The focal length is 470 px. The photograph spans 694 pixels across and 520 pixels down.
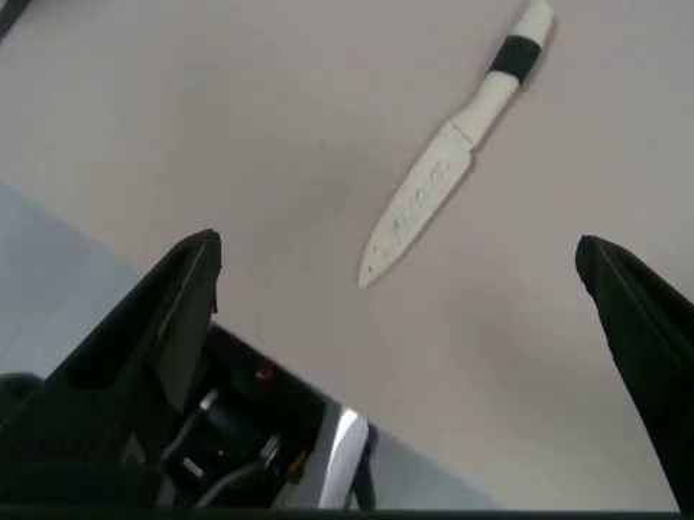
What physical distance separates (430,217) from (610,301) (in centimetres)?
18.4

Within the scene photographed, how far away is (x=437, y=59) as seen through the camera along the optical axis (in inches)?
11.70

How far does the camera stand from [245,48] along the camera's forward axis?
318 millimetres

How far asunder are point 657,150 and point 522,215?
3.42 inches

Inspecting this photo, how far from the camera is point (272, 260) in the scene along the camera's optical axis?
11.60 inches

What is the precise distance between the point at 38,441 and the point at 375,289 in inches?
8.96

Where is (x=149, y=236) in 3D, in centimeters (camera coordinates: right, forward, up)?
(-12.6, 30.8, 1.5)

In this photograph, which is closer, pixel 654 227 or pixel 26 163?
pixel 654 227

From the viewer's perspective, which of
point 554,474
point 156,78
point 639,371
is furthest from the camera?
point 156,78

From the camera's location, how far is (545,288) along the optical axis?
269 mm

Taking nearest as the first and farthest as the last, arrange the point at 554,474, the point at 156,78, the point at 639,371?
1. the point at 639,371
2. the point at 554,474
3. the point at 156,78

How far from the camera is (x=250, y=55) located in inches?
12.49

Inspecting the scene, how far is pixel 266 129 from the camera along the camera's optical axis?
308mm

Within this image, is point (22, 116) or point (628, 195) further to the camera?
point (22, 116)

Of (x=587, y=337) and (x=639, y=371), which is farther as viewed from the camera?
(x=587, y=337)

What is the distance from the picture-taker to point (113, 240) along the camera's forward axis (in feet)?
1.021

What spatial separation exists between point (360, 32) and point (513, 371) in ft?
0.764

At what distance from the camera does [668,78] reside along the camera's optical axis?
0.897ft

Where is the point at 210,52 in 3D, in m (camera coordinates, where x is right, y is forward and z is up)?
(-0.092, 0.322, 0.140)

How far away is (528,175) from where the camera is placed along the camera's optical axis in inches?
10.98

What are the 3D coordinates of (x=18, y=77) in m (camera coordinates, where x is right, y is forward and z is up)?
(-0.231, 0.342, 0.129)

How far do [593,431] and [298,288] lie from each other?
18.6cm

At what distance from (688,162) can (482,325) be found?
0.153 meters
